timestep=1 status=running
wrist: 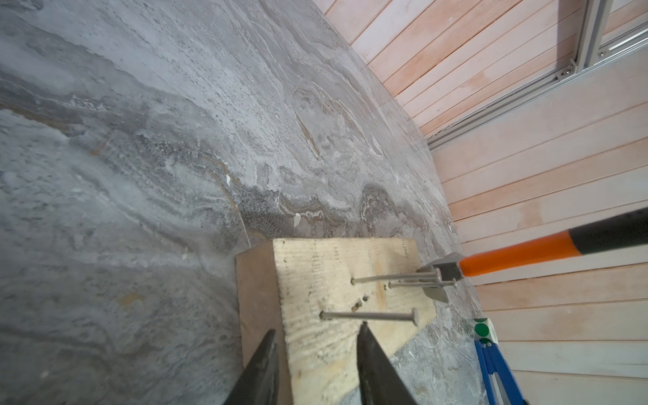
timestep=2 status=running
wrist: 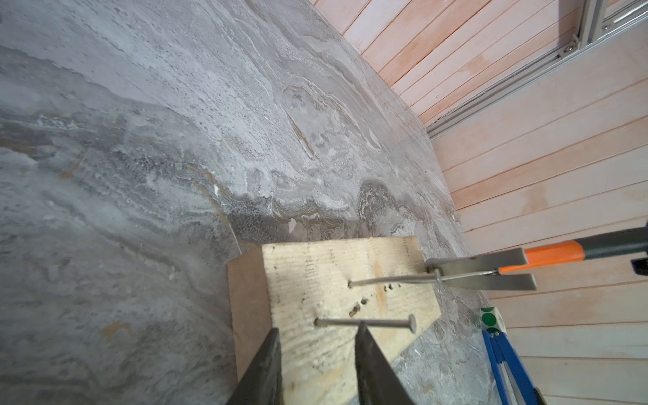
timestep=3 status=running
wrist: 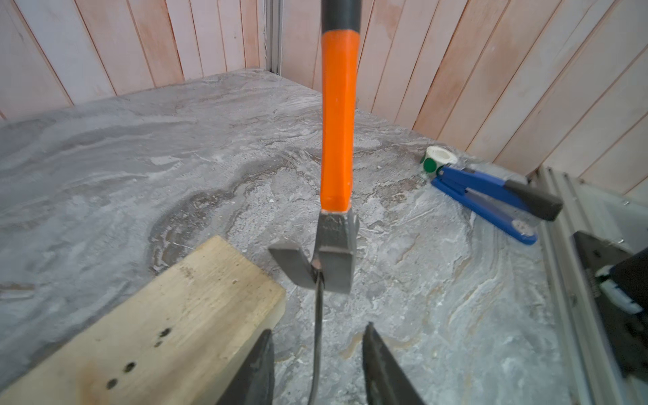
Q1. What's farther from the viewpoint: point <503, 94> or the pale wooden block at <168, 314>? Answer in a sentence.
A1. Point <503, 94> is the farther one.

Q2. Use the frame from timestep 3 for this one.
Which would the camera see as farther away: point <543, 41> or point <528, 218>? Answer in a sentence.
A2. That would be point <543, 41>.

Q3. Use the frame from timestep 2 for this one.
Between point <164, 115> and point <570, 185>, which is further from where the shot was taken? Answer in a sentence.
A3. That's point <570, 185>.

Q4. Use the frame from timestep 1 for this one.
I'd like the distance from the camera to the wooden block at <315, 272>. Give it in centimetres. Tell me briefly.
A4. Roughly 12.7cm from the viewpoint.

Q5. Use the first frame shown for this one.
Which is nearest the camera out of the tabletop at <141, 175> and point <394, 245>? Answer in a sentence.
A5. The tabletop at <141, 175> is closer.

